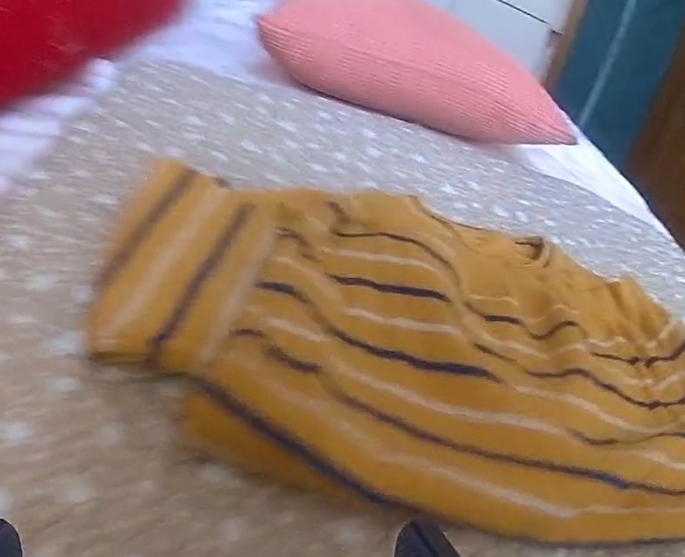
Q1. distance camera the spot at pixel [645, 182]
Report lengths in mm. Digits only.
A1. 2894

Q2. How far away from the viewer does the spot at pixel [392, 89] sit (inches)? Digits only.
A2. 25.0

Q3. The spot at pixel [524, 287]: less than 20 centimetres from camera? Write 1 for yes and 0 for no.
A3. 0

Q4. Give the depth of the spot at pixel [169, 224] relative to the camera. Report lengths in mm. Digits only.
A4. 287

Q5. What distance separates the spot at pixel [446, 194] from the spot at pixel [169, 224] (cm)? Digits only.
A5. 31.9

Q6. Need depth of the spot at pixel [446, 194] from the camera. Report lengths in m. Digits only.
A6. 0.530

